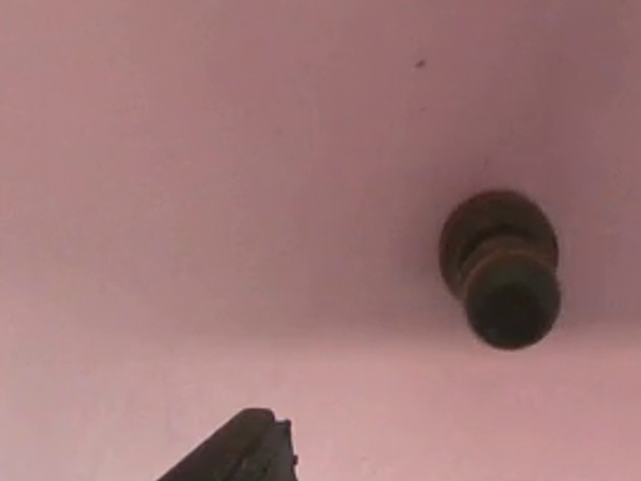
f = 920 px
Prompt: How far from the camera would you say the spot at 362,428 is in cm?
Response: 13.1 centimetres

Prompt: In three-dimensional space, how far apart are the spot at 193,15 and the spot at 153,22 in cm?
Response: 0.5 centimetres

Prompt: Depth reading at the spot at 193,15 in cm?
Response: 11.9 centimetres

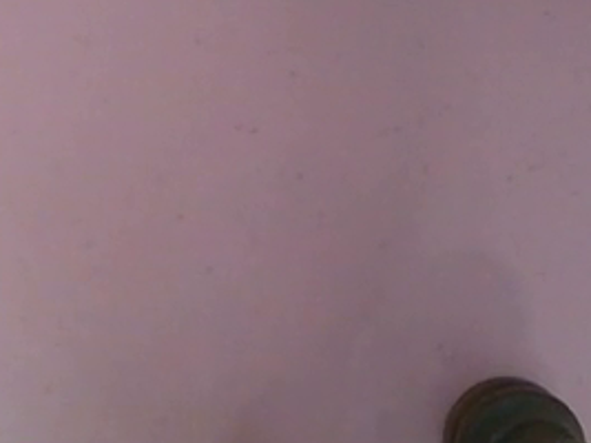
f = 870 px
Prompt: How far from the camera would you say the spot at 481,196 is in cm?
Response: 10.4 centimetres

Prompt: In three-dimensional space, how far apart are the spot at 415,284 and the spot at 120,178 in cm?
Response: 3.7 centimetres

Prompt: Depth reading at the spot at 585,366 in cm?
Response: 10.8 centimetres

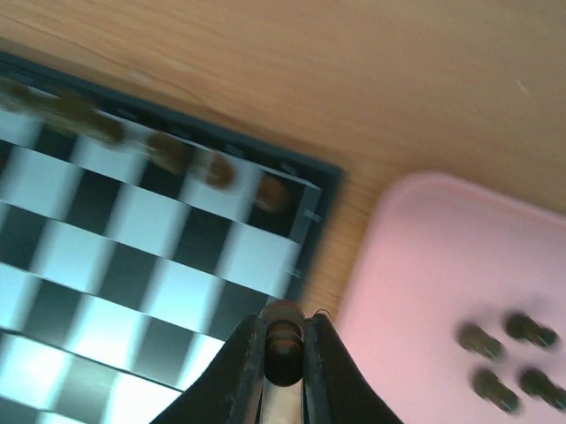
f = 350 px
Prompt: How far from the camera would you say the spot at 127,254 is in cm?
Response: 18.4 centimetres

Prompt: In three-dimensional space, how far apart are the spot at 418,329 and the spot at 277,346 in cm?
Response: 14.0 centimetres

Prompt: Depth reading at the spot at 277,346 in cm?
Response: 8.8 centimetres

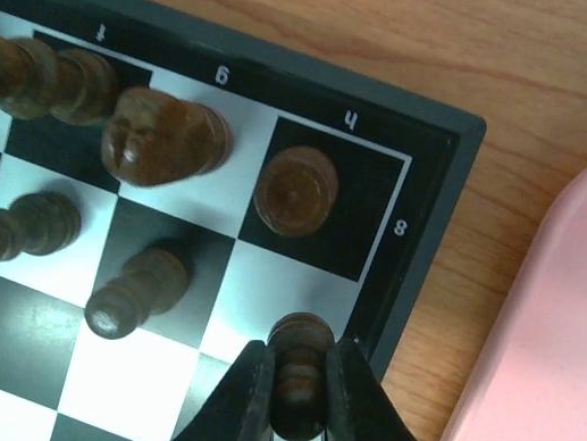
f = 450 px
Prompt: How far from the camera would you say the spot at 39,358 is in cm?
Response: 12.0 centimetres

Prompt: In three-dimensional space, how far apart are the spot at 408,17 and the spot at 492,331 in cm?
Response: 8.4 centimetres

Prompt: Depth reading at the spot at 211,39 in cm?
Response: 10.2 centimetres

